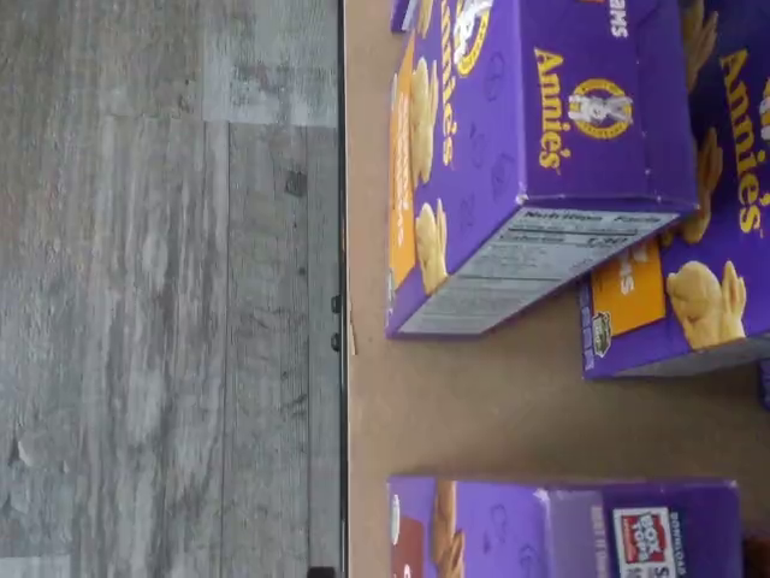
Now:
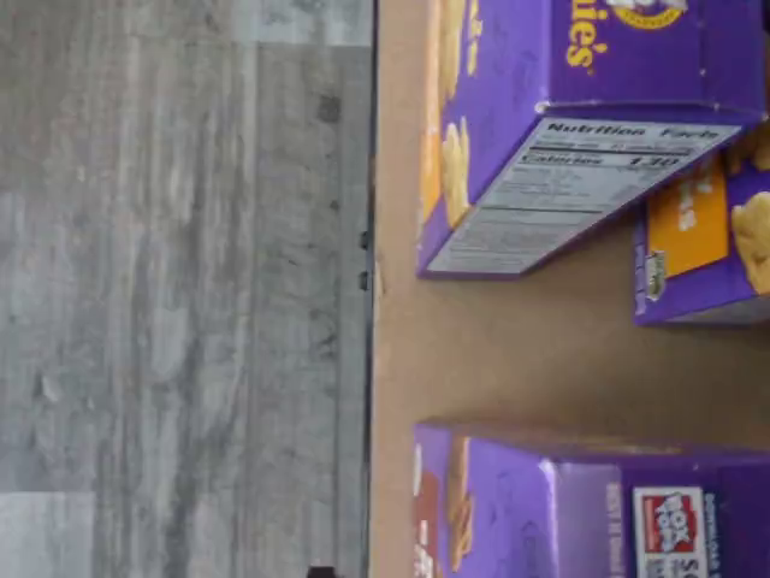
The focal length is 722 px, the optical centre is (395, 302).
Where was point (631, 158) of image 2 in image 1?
[588, 237]
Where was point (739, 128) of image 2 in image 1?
[677, 215]
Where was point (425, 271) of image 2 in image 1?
[396, 332]
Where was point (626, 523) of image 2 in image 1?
[608, 539]
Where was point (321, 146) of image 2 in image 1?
[289, 216]
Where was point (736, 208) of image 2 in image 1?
[671, 275]
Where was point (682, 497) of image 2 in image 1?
[653, 516]
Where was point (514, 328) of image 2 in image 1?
[477, 382]
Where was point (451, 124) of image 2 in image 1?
[426, 204]
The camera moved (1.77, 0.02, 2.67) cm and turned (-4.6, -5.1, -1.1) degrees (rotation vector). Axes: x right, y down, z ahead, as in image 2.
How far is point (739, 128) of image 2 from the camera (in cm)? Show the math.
In image 1: (677, 215)
Lens distortion: small
Corrected for the turn = (677, 215) rotated by (4.6, 5.1, 1.1) degrees = (761, 157)
Parallax in y = 157 - 128 = 29 px
Pixels from centre = 157 - 302 = -145 px
Depth = (focal length · move down - pixels from centre · move ahead) / parallax = (722 · 0.02 - (-145) · 2.67) / 29 = (14.44 - (-387.15)) / 29 = 401.59 / 29 = 13.8 cm
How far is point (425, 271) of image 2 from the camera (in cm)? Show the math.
In image 1: (396, 332)
Lens distortion: small
Corrected for the turn = (396, 332) rotated by (4.6, 5.1, 1.1) degrees = (460, 275)
Parallax in x = 460 - 425 = 35 px
Pixels from centre = 460 - 395 = 65 px
Depth = (focal length · move right - pixels from centre · move ahead) / parallax = (722 · 1.77 - 65 · 2.67) / 35 = (1277.94 - 173.55) / 35 = 1104.39 / 35 = 31.6 cm
